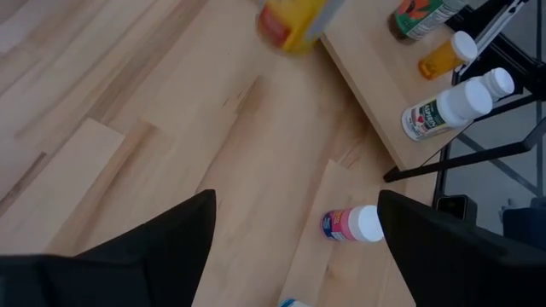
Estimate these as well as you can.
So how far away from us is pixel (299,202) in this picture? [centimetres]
approximately 35.3 cm

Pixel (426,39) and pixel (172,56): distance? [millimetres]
approximately 416 mm

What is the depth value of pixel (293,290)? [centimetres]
approximately 32.0 cm

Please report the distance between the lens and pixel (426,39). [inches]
approximately 18.6 in

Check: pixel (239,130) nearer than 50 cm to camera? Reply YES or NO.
YES

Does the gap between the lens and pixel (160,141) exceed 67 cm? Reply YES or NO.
NO

